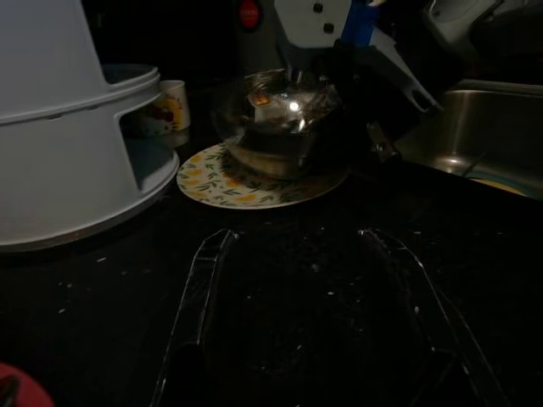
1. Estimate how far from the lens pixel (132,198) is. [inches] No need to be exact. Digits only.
13
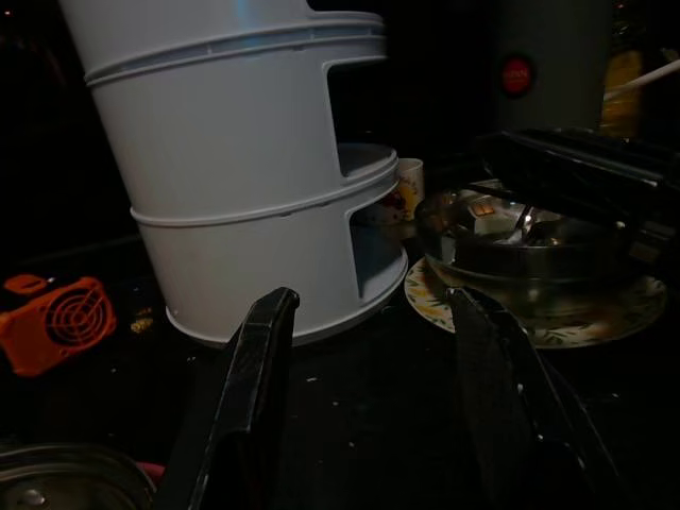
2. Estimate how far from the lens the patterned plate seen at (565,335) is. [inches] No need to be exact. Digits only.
11
